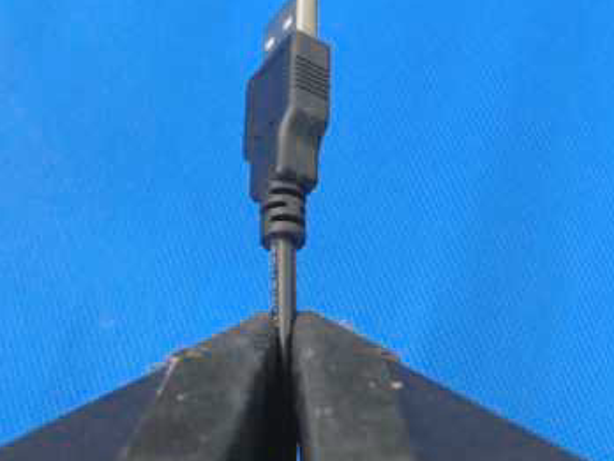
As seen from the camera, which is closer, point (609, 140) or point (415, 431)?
point (415, 431)

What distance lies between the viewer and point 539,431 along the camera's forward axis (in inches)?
9.37

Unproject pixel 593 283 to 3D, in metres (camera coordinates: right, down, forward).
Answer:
(0.064, 0.012, 0.255)

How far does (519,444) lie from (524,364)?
0.481 feet

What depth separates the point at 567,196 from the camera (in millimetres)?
265

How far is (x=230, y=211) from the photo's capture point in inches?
10.02

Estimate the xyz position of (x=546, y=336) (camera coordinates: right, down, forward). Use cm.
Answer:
(5.2, 2.3, 24.8)

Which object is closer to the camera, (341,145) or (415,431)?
(415,431)

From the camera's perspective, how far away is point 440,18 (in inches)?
11.19

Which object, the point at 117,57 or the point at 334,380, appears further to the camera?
the point at 117,57

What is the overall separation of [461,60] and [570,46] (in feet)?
0.092

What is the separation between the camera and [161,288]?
0.244 metres

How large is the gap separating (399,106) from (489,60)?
2.7cm

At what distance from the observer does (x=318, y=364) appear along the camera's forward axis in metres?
0.129

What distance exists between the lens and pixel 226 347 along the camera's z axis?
135mm

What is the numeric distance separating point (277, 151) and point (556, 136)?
13.9 centimetres

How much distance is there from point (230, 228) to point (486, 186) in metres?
0.060

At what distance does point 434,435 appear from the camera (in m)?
0.103

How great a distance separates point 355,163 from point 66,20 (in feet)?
0.253

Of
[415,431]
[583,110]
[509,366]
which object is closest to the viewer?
[415,431]

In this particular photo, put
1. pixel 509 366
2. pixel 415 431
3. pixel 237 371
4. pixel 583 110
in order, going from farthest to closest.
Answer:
pixel 583 110 > pixel 509 366 > pixel 237 371 > pixel 415 431

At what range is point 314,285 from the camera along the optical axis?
0.814 ft

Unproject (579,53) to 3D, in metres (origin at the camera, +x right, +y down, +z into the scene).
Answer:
(0.066, -0.043, 0.283)
